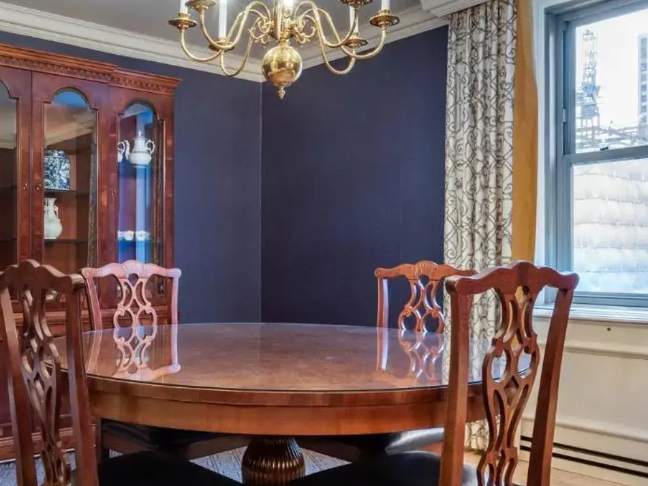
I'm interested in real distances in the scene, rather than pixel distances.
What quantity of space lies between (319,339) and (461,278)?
1.06 metres

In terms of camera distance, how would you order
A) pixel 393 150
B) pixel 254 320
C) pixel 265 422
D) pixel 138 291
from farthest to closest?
1. pixel 254 320
2. pixel 393 150
3. pixel 138 291
4. pixel 265 422

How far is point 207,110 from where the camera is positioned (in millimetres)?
5011

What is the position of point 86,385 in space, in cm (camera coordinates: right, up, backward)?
(-50, -30, -148)

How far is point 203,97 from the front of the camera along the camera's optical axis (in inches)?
196

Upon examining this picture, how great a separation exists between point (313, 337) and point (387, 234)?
6.45 feet

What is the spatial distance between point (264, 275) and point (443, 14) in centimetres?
210

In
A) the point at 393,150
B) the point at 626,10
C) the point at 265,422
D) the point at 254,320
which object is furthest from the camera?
the point at 254,320

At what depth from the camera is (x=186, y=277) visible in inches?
188

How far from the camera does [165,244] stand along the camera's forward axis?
4245mm

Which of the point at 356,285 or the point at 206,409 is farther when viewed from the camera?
the point at 356,285

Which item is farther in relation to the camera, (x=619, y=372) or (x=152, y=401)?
(x=619, y=372)

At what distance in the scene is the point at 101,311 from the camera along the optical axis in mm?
4026

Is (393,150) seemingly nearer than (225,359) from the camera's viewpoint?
No

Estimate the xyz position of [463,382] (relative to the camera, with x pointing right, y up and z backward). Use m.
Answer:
(0.29, -0.29, -1.50)

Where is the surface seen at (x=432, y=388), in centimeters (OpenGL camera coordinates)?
(23, -32, -158)

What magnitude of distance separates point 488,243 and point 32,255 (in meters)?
2.35

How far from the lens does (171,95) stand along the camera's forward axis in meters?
4.33

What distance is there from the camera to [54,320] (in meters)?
3.76

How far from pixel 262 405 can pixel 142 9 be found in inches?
128

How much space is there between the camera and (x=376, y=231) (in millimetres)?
4445

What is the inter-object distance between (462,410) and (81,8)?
3528 millimetres

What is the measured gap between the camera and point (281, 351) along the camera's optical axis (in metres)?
2.09
